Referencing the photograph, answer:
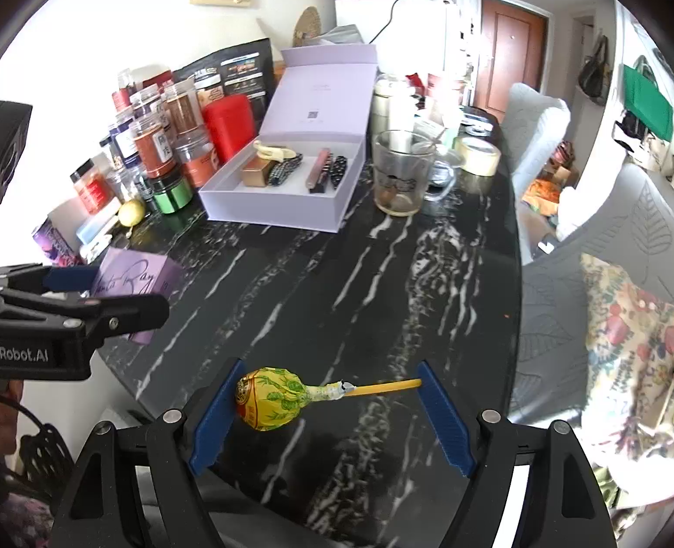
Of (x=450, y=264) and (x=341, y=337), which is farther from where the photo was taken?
(x=450, y=264)

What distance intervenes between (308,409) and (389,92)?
55.6cm

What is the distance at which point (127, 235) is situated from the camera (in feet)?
1.32

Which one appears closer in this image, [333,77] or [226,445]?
[226,445]

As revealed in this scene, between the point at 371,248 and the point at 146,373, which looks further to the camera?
the point at 371,248

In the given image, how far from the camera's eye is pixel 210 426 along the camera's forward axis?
0.07 m

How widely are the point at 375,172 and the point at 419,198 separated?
7.2cm

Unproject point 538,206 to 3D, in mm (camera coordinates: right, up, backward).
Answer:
(1470, 512, -1512)

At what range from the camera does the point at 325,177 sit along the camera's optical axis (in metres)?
0.43

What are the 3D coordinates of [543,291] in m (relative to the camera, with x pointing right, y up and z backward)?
(0.406, -0.028, -0.412)

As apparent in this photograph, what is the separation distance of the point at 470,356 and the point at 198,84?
720mm

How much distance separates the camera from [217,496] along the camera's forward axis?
16.5cm

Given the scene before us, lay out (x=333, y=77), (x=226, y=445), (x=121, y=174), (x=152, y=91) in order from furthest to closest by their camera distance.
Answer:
1. (x=333, y=77)
2. (x=121, y=174)
3. (x=152, y=91)
4. (x=226, y=445)

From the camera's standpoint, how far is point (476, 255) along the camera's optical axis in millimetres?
333

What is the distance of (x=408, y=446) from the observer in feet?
0.64

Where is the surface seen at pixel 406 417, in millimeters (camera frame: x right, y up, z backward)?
(64, -130, -213)

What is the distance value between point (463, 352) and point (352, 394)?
0.646 feet

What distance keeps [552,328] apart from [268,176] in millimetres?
566

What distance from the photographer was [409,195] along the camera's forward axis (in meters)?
0.35

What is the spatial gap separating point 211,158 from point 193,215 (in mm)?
120

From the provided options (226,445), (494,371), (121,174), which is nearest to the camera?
(226,445)

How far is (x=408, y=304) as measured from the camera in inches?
11.41

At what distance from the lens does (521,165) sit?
19.44 inches
